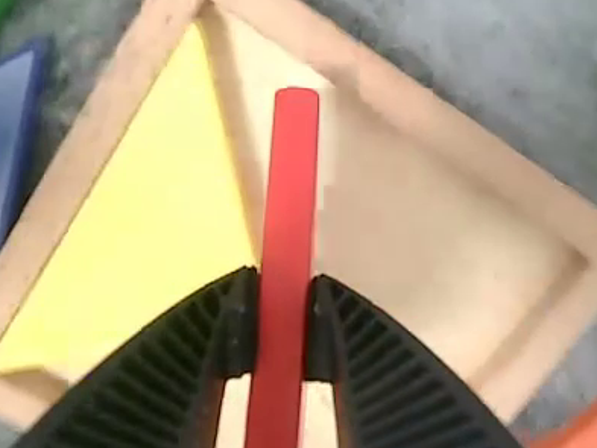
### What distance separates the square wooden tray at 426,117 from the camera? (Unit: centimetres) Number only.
15.0

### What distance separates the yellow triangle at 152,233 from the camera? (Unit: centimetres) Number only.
16.1

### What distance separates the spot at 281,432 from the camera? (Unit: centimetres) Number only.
12.3

